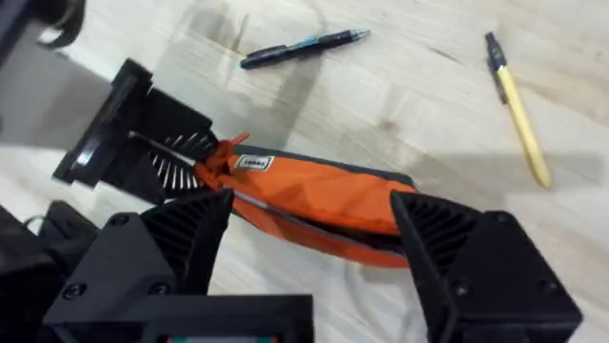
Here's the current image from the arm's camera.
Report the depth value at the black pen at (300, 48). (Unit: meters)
0.37 m
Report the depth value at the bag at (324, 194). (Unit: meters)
0.29 m
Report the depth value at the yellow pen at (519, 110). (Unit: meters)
0.31 m
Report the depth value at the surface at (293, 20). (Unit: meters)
0.38 m
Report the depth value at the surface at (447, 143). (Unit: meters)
0.34 m
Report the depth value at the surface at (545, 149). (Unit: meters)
0.31 m
